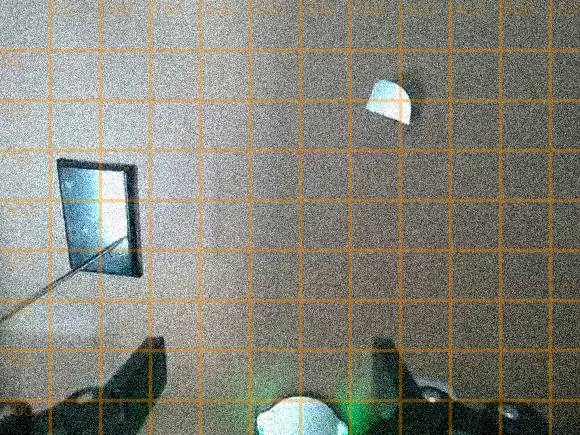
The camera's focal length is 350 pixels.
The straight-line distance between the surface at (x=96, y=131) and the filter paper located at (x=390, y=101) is 47.5 cm.
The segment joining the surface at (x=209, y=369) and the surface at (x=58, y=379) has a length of 33.4 cm.
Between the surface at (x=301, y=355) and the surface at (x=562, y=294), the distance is 47.7 cm.
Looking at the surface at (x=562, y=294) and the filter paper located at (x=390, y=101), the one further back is the surface at (x=562, y=294).
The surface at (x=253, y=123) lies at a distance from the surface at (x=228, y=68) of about 9.0 cm.
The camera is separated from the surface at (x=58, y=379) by 73.9 cm.
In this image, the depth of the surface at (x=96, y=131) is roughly 57.9 cm.
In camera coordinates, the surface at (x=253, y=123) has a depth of 55.7 cm.
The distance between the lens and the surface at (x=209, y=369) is 70.4 cm.
